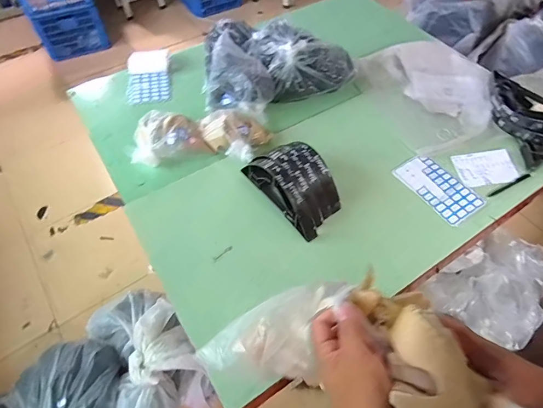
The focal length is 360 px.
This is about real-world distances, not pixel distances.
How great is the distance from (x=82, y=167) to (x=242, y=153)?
1278 millimetres

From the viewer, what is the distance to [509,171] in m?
0.921

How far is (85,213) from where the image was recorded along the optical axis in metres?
1.695

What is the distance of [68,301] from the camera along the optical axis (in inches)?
58.20

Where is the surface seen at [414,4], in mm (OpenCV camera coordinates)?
(742, -1032, 1853)

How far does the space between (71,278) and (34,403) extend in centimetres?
53.0

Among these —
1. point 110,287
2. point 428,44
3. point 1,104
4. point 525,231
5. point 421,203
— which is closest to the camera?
point 421,203

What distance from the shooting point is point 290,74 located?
98.0cm

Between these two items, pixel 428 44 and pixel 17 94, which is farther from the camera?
pixel 17 94

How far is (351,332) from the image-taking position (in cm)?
33.0

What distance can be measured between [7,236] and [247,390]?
1.576 meters

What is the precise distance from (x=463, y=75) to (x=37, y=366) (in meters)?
1.619

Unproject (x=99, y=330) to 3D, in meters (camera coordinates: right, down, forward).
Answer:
(-0.592, 0.436, 1.233)

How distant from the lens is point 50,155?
6.082 ft

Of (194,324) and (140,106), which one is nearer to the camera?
(194,324)

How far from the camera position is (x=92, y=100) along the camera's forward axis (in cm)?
103.7

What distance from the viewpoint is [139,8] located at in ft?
7.980

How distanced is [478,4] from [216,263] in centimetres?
174.4

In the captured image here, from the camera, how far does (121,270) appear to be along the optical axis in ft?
5.054

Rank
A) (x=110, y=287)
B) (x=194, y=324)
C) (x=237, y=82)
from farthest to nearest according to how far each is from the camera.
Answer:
(x=110, y=287)
(x=237, y=82)
(x=194, y=324)

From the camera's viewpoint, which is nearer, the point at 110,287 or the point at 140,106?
the point at 140,106

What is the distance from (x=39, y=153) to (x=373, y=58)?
67.35 inches

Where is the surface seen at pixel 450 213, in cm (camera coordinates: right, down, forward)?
(42.8, 2.2, 85.4)
